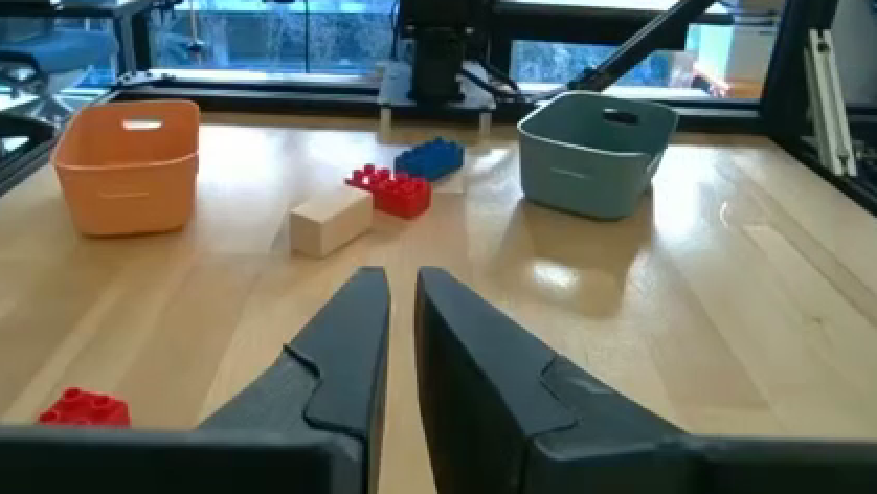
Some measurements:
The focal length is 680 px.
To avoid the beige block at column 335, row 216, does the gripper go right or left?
right
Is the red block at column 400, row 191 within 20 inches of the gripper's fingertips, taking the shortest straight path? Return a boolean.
true
